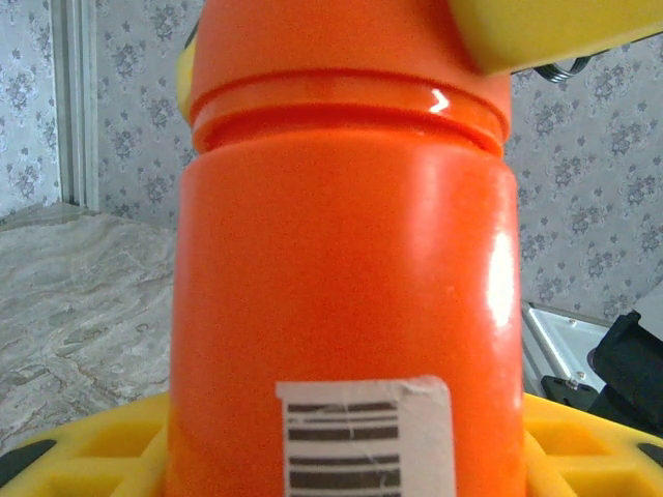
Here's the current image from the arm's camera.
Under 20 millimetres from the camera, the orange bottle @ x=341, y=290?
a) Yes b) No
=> b) No
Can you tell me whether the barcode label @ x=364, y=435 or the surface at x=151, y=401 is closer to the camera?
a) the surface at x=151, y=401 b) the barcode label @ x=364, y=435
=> b) the barcode label @ x=364, y=435
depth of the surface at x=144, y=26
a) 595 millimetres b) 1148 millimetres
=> a) 595 millimetres
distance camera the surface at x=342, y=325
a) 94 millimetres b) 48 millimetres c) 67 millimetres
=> b) 48 millimetres
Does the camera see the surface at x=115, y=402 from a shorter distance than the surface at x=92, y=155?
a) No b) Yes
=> b) Yes
